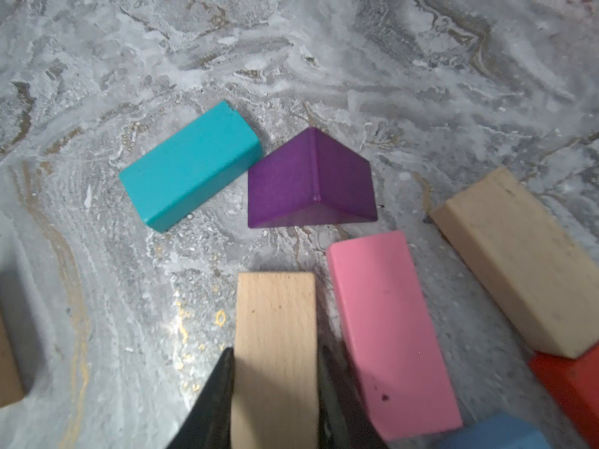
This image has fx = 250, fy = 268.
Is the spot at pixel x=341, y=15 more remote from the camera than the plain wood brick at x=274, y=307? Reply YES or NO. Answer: YES.
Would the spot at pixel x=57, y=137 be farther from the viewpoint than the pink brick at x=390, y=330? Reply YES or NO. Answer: YES.
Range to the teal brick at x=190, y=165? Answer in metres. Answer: Approximately 0.104 m.
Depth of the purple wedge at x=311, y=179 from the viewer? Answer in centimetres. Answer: Approximately 9.1 cm.
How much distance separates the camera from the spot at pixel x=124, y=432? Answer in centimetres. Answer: Approximately 8.9 cm.
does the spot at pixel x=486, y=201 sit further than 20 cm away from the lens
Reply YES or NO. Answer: NO.
